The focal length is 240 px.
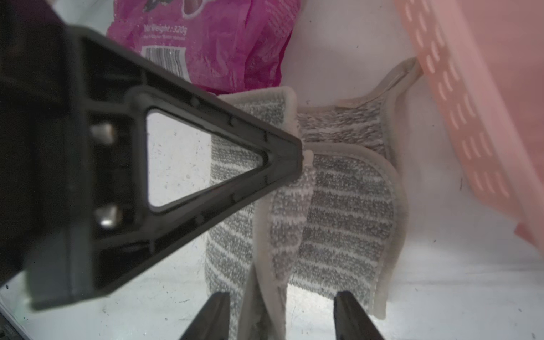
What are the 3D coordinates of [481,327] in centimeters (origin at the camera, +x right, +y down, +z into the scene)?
(11.5, 8.0, 12.6)

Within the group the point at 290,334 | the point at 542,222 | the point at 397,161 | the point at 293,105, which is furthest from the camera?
the point at 290,334

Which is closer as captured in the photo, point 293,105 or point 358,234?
point 293,105

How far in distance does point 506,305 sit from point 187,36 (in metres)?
0.235

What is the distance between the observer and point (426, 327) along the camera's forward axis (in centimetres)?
13.8

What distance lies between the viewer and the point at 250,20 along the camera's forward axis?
0.139 m

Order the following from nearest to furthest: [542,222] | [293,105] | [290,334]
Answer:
[542,222]
[293,105]
[290,334]

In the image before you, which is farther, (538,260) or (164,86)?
(538,260)

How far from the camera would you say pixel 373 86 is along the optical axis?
0.153 meters

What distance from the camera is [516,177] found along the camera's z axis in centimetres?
6.0

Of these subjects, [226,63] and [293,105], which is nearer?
[293,105]

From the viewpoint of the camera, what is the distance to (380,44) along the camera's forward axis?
5.96 inches

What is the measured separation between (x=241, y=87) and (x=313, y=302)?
5.70 inches

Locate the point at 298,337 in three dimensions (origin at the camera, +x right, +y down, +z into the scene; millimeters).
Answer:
(19, 114, 174)

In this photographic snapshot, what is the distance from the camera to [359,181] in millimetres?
139

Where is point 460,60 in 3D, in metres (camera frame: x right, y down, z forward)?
(0.055, -0.030, 0.067)

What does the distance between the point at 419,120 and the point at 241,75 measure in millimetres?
111

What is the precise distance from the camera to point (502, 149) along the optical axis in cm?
6.2

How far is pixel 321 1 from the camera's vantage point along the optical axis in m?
0.170

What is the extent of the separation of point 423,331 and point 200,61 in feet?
0.673

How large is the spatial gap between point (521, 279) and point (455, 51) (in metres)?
0.125

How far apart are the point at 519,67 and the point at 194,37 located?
186mm

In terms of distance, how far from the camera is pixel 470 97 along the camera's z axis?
0.217ft
